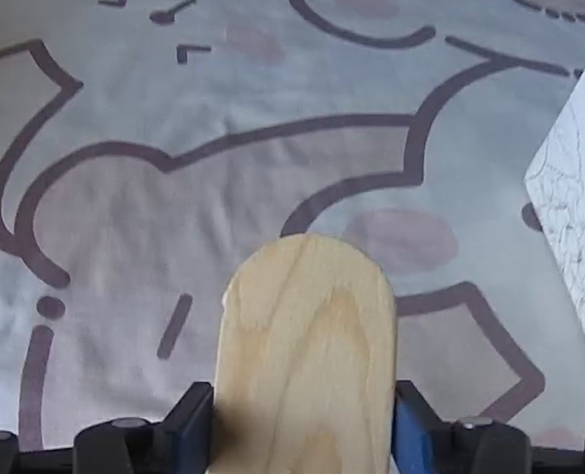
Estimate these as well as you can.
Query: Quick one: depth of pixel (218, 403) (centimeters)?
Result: 14cm.
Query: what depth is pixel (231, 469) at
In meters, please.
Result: 0.13m.
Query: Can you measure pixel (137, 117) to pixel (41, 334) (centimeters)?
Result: 15cm.
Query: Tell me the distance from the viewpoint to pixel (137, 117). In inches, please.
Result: 14in.
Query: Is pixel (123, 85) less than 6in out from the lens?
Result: No.
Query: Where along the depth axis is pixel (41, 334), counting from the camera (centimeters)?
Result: 29cm.
